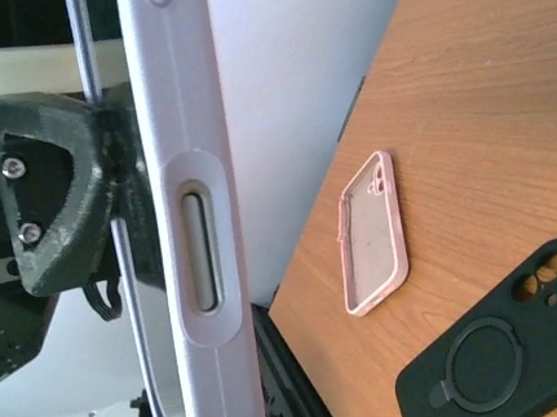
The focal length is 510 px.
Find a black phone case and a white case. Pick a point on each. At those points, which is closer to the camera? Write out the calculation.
Black phone case: pixel (524, 351), depth ~ 26.1 cm
White case: pixel (162, 4), depth ~ 6.3 cm
Comparison: 6.3 < 26.1
Closer: white case
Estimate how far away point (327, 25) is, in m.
0.62
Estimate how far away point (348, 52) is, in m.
0.64
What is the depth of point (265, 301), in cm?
73.7
